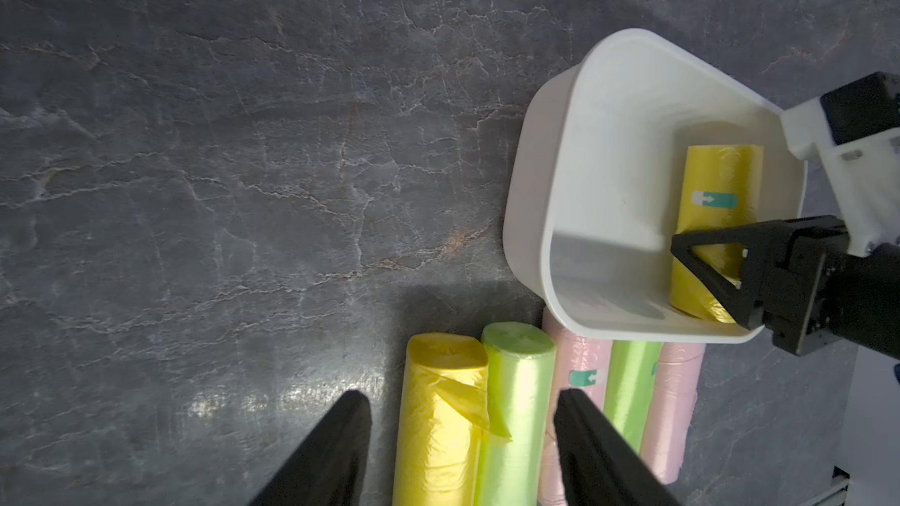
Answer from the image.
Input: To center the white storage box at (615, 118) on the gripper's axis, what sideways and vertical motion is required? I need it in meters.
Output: Move the gripper 0.122 meters right and 0.033 meters up.
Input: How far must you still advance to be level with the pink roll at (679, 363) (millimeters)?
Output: That'd be 131 millimeters.
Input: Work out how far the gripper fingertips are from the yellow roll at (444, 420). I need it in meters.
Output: I estimate 0.108 meters.
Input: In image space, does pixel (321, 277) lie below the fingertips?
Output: No.
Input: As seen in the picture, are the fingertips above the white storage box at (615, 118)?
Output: No.
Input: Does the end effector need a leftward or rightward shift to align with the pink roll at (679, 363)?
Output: right
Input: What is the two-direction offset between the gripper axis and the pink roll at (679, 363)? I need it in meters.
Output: To line the gripper up with the pink roll at (679, 363) in its own frame, it should move 0.179 meters right and 0.134 meters down.
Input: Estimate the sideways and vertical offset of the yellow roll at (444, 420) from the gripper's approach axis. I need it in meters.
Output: The alignment correction needed for the yellow roll at (444, 420) in the end effector's frame is 0.007 meters left and 0.091 meters down.
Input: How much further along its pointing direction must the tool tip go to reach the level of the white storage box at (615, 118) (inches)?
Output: Still 7.9 inches.
